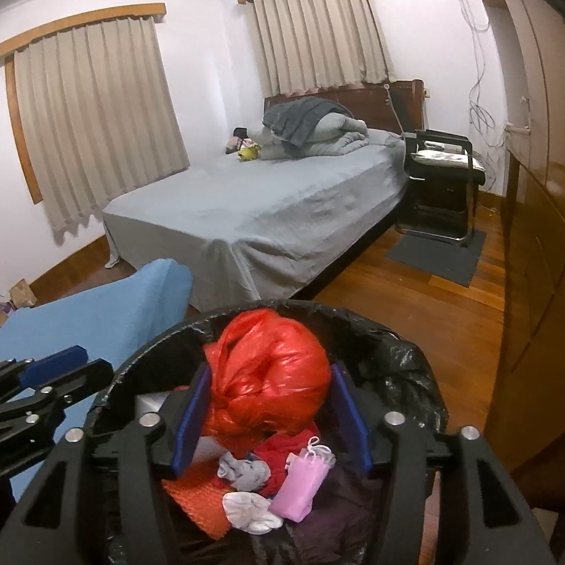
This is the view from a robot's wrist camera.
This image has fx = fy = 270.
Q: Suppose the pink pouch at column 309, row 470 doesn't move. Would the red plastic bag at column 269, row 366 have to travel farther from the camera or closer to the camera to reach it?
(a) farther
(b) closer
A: a
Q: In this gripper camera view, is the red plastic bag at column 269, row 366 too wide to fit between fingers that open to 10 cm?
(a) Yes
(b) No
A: b
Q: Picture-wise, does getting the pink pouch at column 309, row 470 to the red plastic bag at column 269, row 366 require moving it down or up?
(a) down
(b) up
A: b
